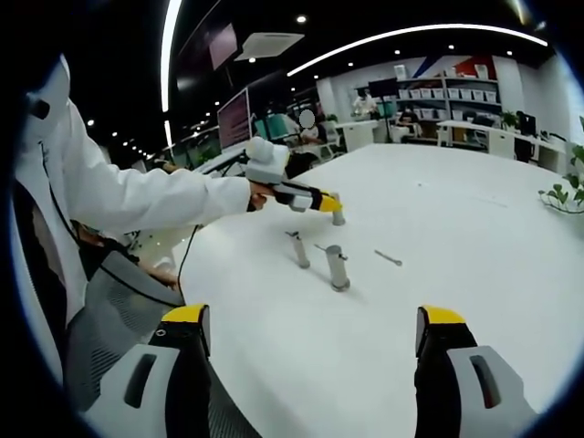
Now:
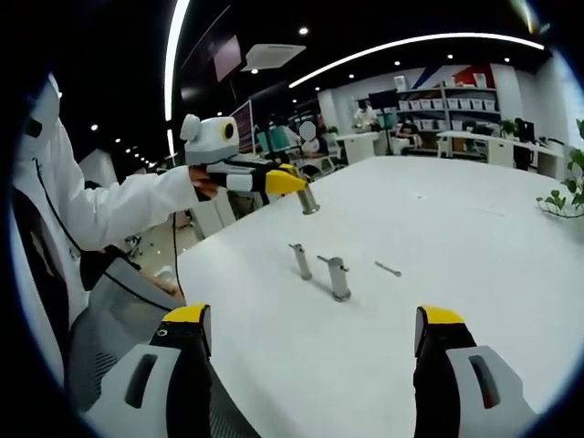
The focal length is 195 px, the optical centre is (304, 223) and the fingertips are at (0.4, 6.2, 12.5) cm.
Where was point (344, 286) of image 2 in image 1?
[343, 276]
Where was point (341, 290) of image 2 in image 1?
[340, 280]
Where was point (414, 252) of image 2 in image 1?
[415, 240]
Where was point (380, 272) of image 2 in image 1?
[380, 261]
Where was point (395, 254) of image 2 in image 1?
[395, 242]
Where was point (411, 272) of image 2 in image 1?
[411, 261]
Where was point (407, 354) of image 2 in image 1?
[408, 352]
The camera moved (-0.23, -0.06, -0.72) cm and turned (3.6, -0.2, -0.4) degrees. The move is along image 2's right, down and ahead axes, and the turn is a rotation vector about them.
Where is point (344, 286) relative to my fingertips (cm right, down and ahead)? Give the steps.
Same point in image 1: (343, 276)
Lens distortion: small
With the camera's turn undone = (343, 276) rotated by (-3.6, 0.2, 0.4) degrees = (344, 290)
Disparity in y = 290 - 286 = 4 px, too small to triangulate
Estimated depth ≈ 24.2 cm
Right of the camera ≈ 5.3 cm
Down from the camera ≈ 8.3 cm
From the fingertips = (right, down, depth) - fingertips = (5.3, 8.3, 24.2) - (0.4, 6.2, 12.5) = (4.9, 2.1, 11.7) cm
If I closed now, would that point be between the fingertips? no
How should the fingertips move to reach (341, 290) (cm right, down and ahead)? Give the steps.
Same point in image 1: (340, 280)
Lens distortion: small
With the camera's turn undone = (340, 280) rotated by (-3.6, 0.2, 0.4) degrees = (341, 294)
Disparity in y = 294 - 290 = 4 px, too small to triangulate
Estimated depth ≈ 24.3 cm
Right of the camera ≈ 5.0 cm
Down from the camera ≈ 8.9 cm
From the fingertips = (right, down, depth) - fingertips = (5.0, 8.9, 24.3) - (0.4, 6.2, 12.5) = (4.6, 2.7, 11.8) cm
If I closed now, would that point be between the fingertips? no
